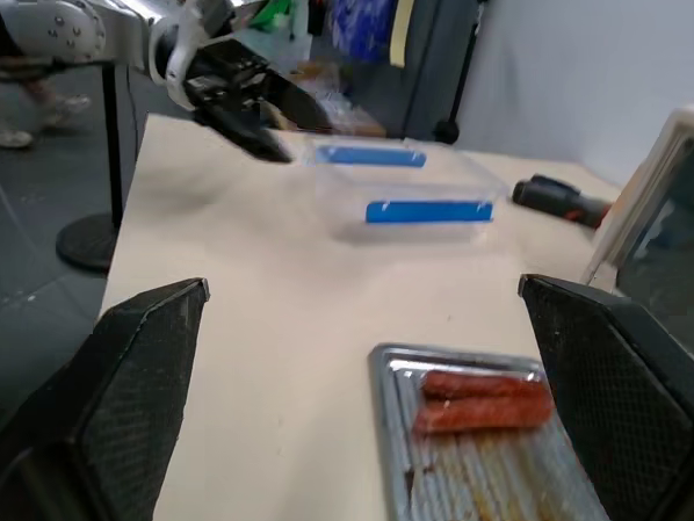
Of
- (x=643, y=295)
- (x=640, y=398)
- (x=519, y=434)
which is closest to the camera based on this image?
(x=640, y=398)

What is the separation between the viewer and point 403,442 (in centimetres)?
26.2

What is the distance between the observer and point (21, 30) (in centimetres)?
32.3

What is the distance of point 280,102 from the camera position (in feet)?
1.249

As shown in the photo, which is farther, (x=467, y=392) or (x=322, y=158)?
(x=322, y=158)

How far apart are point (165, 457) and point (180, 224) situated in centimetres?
37.9

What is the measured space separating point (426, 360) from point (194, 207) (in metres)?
0.280

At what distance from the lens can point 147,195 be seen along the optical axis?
0.455 meters

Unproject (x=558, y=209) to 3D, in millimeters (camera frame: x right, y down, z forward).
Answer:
(287, -69, 618)

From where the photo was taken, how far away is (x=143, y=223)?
1.354 feet

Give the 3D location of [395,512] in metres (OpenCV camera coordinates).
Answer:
(0.024, 0.127, 0.229)

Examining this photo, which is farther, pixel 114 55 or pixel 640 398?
pixel 114 55

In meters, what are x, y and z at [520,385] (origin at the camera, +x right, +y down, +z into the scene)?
(0.112, 0.081, 0.293)

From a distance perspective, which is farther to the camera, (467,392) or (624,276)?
(624,276)

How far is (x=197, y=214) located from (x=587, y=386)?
42.3 cm

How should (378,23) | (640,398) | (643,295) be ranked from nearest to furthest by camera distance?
(640,398)
(643,295)
(378,23)

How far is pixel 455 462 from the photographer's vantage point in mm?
258

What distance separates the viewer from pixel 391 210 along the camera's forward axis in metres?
0.422

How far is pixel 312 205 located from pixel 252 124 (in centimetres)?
15.8

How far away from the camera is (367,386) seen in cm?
30.0

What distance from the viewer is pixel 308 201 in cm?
51.0

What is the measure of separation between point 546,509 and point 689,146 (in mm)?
281

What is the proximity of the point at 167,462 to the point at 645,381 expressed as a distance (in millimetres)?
75
